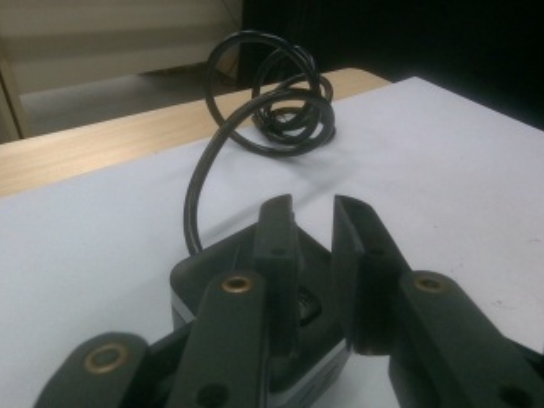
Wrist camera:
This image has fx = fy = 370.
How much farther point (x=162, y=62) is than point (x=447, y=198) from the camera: 45.8 inches.
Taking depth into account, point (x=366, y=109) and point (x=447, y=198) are 6.1 inches apart.
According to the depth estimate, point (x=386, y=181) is 11.9 inches from the camera.
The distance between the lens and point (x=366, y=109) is 16.0 inches.
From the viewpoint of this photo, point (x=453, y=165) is 13.3 inches away.
